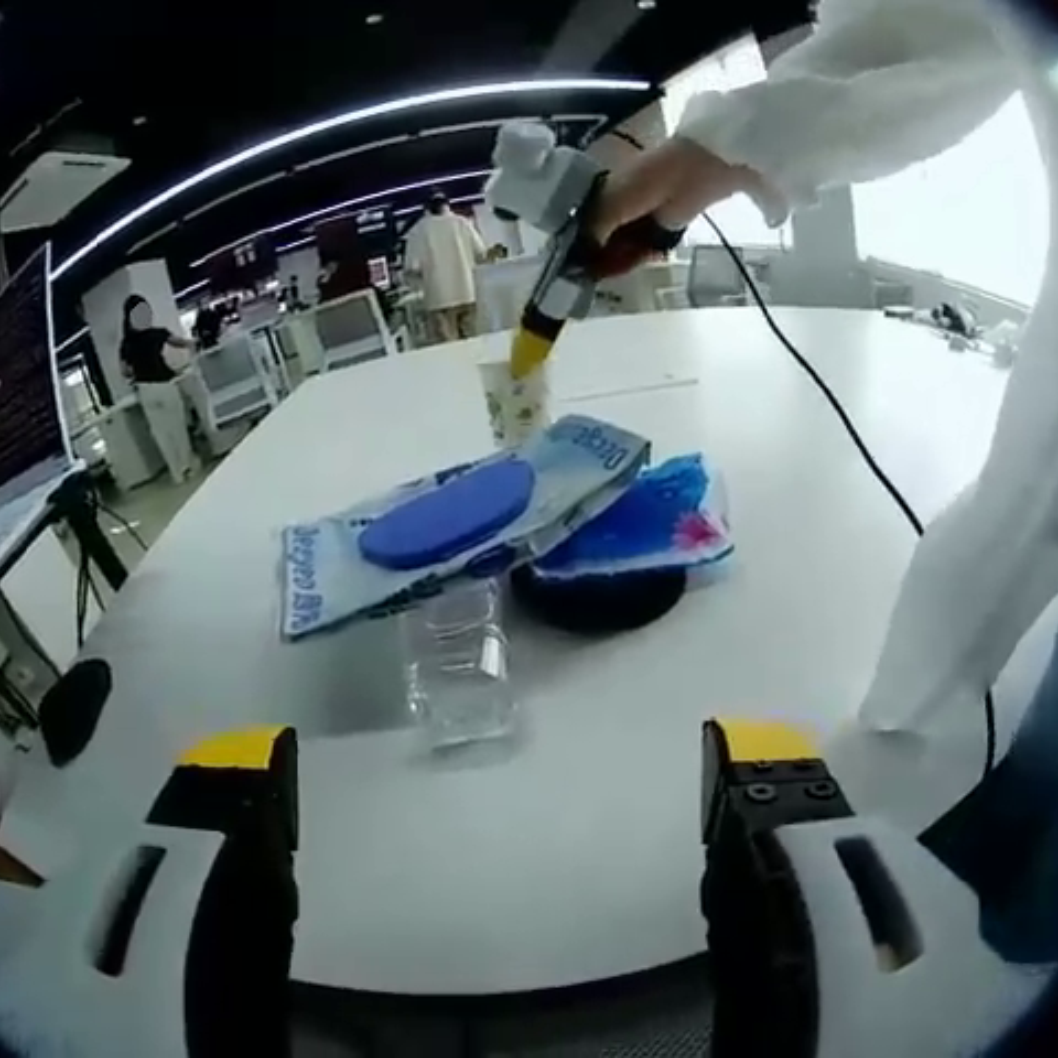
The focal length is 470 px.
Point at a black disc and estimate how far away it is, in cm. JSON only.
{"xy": [596, 591], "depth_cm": 26.9}
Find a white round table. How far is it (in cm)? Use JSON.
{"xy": [816, 463], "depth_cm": 36.3}
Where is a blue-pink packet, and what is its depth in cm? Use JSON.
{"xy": [657, 525], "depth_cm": 29.2}
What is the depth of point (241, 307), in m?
2.787
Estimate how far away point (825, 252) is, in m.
1.987
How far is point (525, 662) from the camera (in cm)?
25.0
